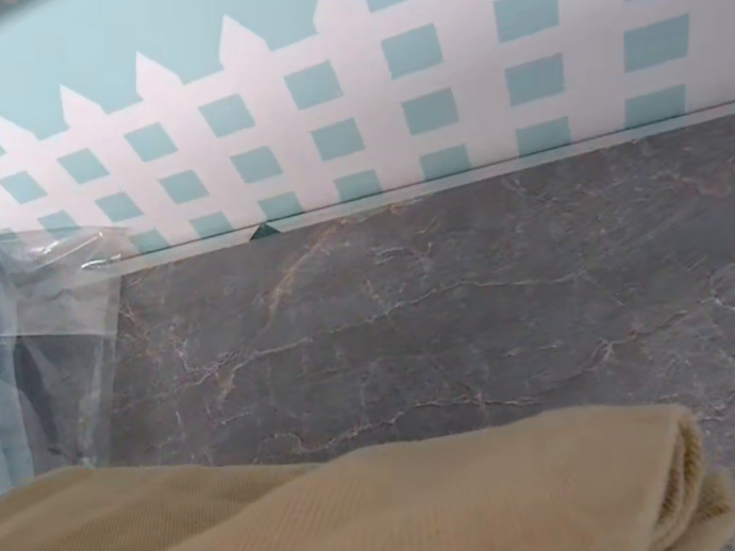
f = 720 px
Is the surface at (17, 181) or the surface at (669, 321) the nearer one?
surface at (669, 321)

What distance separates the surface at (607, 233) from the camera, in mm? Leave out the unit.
480

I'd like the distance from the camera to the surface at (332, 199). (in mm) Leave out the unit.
568

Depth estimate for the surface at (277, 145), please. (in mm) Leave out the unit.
522

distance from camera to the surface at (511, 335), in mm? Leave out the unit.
464

